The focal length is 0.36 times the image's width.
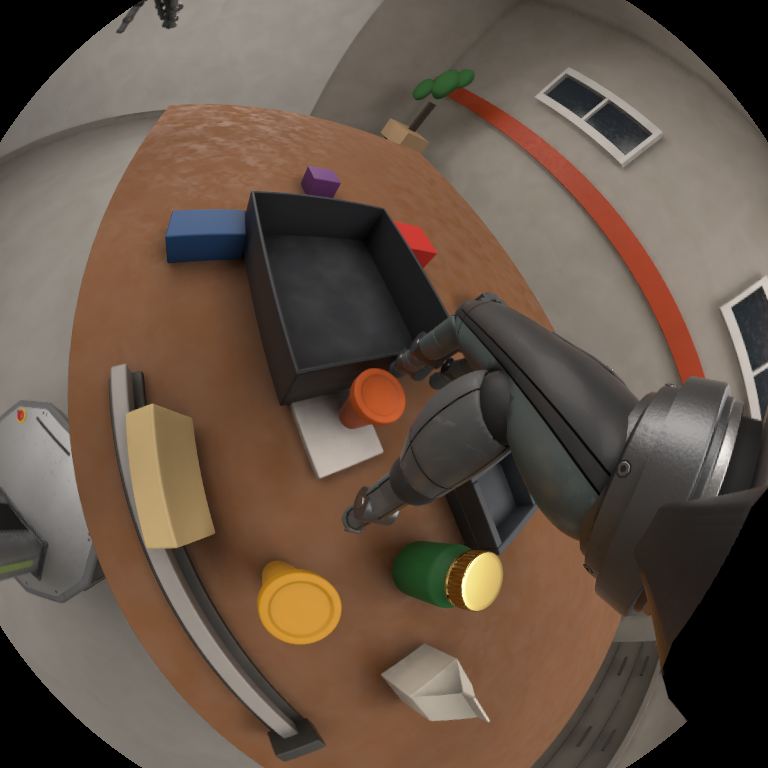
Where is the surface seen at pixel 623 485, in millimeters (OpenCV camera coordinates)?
(49, 21, 38)

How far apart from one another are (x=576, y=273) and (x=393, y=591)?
8.423ft

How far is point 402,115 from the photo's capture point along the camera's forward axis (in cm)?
249.9

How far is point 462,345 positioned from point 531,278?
8.632ft

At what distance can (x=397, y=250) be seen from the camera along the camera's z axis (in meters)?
0.330

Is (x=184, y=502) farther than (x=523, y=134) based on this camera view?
No

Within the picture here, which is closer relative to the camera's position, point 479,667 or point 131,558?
point 131,558

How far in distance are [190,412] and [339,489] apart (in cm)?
14.6

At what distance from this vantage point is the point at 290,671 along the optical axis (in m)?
0.130

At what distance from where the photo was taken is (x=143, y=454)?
118mm

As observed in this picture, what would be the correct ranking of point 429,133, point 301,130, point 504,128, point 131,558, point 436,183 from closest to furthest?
point 131,558 → point 301,130 → point 436,183 → point 504,128 → point 429,133

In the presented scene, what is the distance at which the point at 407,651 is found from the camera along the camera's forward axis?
0.600 ft

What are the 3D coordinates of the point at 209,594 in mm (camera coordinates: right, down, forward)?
(-135, 162, 136)

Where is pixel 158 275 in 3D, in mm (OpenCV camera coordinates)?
(-239, -115, 204)

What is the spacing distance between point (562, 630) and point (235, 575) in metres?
0.576

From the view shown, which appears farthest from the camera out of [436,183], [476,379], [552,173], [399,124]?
[399,124]

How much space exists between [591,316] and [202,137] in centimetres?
260.7

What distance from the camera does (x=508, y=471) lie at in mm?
310

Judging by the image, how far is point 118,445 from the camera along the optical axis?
126mm

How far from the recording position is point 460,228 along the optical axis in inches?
24.92

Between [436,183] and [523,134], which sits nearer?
[436,183]

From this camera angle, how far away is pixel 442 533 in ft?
0.859

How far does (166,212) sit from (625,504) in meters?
0.461
